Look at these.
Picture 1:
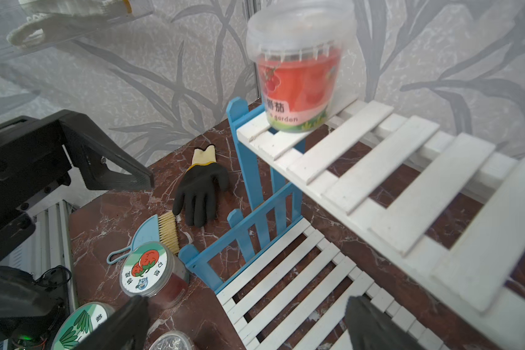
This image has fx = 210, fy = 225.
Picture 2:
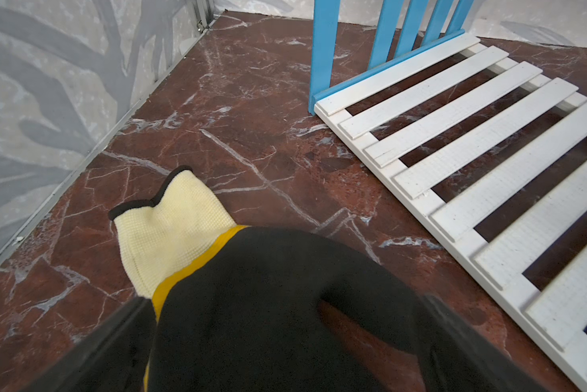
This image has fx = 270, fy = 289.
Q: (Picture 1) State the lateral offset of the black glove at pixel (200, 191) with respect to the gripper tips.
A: Left 0.112m.
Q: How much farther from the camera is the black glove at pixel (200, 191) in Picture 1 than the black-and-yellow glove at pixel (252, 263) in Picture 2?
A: 0.330m.
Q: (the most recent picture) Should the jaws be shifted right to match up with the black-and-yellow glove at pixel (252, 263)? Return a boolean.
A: False
